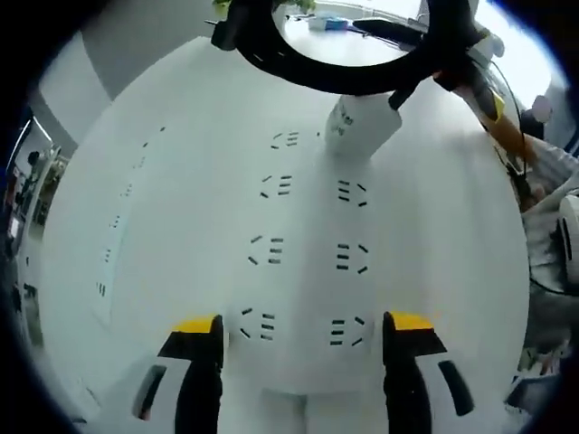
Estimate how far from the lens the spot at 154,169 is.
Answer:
6.5 inches
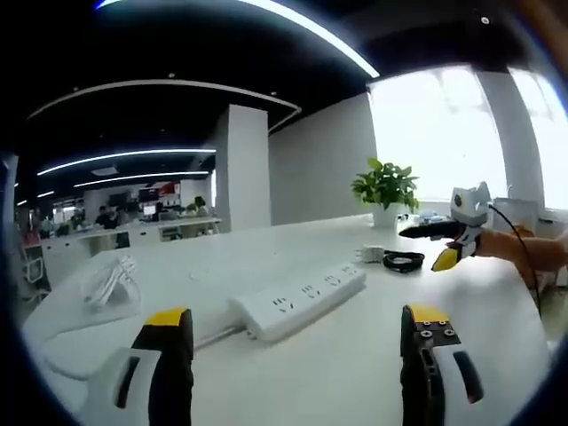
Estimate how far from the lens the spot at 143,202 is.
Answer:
146.0 inches
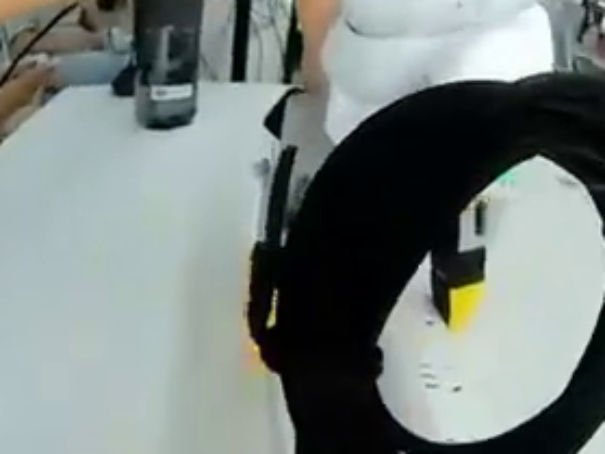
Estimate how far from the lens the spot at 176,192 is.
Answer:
14.9 inches
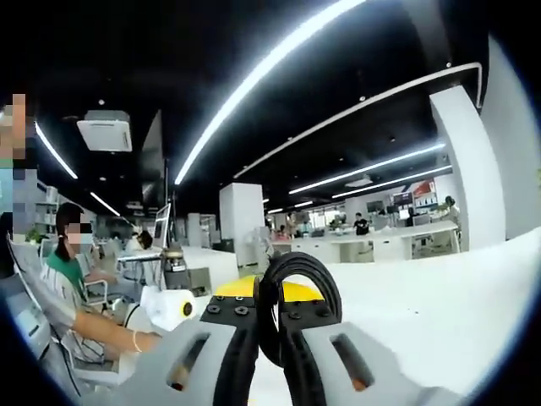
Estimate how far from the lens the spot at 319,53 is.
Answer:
58.9 inches
